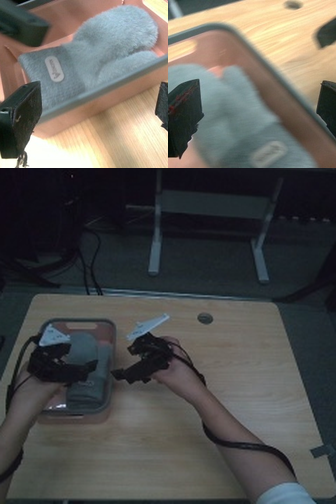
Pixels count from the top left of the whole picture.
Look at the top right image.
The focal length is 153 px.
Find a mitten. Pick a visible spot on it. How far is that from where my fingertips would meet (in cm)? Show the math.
Where the fingertips would meet: at (258, 94), depth ≈ 11.4 cm
Mitten: at (237, 122), depth ≈ 17.7 cm
Forward = object depth - fingertip depth = 17.7 - 11.4 = 6.3 cm
Right of the fingertips ≈ -1.9 cm
Down from the fingertips ≈ 3.8 cm
Total distance = √(forward² + right² + down²) = √(6.3² + (-1.9)² + 3.8²) = 7.6 cm
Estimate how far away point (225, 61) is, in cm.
28.0
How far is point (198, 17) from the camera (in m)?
0.387
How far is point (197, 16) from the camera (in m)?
0.388
